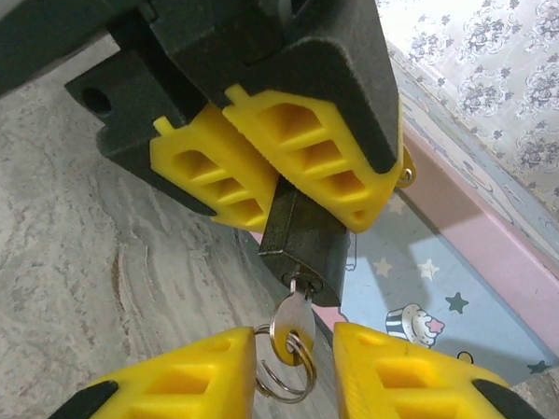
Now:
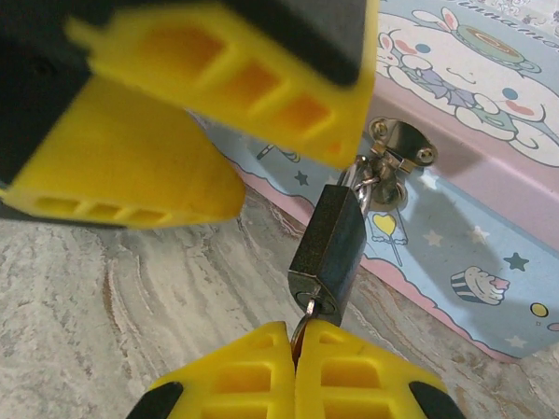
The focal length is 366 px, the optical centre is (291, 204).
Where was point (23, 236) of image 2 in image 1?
[43, 202]
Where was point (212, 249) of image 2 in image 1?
[211, 256]
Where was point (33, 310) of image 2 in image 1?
[45, 273]
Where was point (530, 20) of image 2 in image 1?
[476, 131]
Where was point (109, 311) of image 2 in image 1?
[116, 290]
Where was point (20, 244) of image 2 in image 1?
[40, 208]
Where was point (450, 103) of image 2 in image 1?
moved
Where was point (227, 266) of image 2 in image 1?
[222, 274]
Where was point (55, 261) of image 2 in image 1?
[71, 232]
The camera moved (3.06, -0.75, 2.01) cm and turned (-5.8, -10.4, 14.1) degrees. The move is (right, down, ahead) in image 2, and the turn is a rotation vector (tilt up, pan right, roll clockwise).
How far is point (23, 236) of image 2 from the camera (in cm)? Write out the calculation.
In image 1: (43, 202)
Lens distortion: small
Without the rotation = (43, 202) rotated by (5.8, 10.4, -14.1) degrees = (132, 214)
Shift in x = 132 - 23 = 109 px
Pixels from centre = 132 - 291 = -159 px
Depth = (focal length * move right - pixels from centre * move ahead) / shift = (366 * 3.06 - (-159) * 2.01) / 109 = (1119.96 - (-319.59)) / 109 = 1439.55 / 109 = 13.2 cm
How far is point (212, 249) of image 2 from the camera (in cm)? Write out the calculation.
In image 1: (211, 256)
Lens distortion: small
Without the rotation = (211, 256) rotated by (5.8, 10.4, -14.1) degrees = (289, 228)
Shift in x = 289 - 212 = 77 px
Pixels from centre = 289 - 291 = -2 px
Depth = (focal length * move right - pixels from centre * move ahead) / shift = (366 * 3.06 - (-2) * 2.01) / 77 = (1119.96 - (-4.02)) / 77 = 1123.98 / 77 = 14.6 cm
